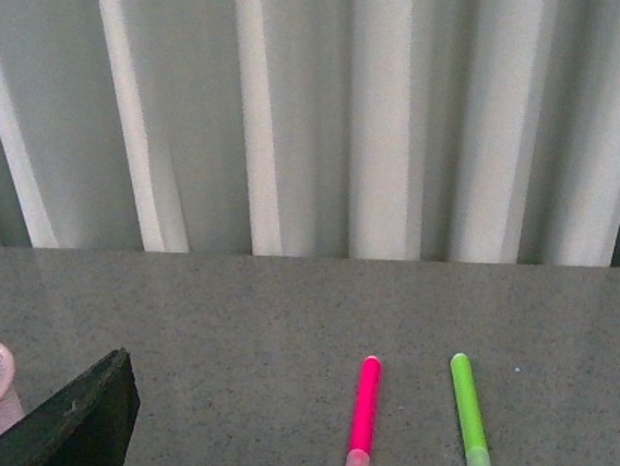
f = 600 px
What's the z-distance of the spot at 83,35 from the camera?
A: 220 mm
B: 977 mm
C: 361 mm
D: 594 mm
D
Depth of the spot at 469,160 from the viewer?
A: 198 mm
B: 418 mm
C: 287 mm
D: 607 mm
D
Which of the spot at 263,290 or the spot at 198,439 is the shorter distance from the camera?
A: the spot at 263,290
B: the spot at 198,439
B
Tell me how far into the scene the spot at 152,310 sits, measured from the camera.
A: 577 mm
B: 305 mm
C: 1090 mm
A
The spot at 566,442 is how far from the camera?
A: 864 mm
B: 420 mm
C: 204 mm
B
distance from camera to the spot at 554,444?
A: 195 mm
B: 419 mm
B
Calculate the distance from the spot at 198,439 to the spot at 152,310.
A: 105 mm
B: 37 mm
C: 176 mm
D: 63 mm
C
